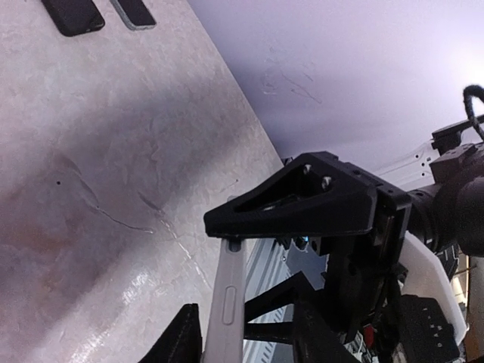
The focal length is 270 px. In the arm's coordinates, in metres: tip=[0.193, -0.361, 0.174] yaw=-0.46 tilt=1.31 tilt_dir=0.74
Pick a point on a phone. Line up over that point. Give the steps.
Phone: at (225, 310)
Going straight down, the gripper lands at: (82, 320)
Error right in the image ≈ -0.018 m, ignoring height (the point only appears right of the landing spot because of the viewpoint)
Error up in the image ≈ -0.001 m
Image right, in the arm's axes = (cos(yaw), sin(yaw)) = (cos(-0.46), sin(-0.46)) = (0.896, -0.444)
Image up, in the arm's axes = (-sin(yaw), cos(yaw)) = (0.444, 0.896)
Move = error right × image right + error up × image up = -0.018 × (0.896, -0.444) + (-0.001) × (0.444, 0.896) = (-0.017, 0.007) m
Goal = tip + move = (0.193, -0.361) + (-0.017, 0.007) = (0.176, -0.354) m
Length of the move = √((-0.017)² + 0.007²) = 0.018 m
Already lined up (within 0.02 m)? 0.018 < 0.02, so yes
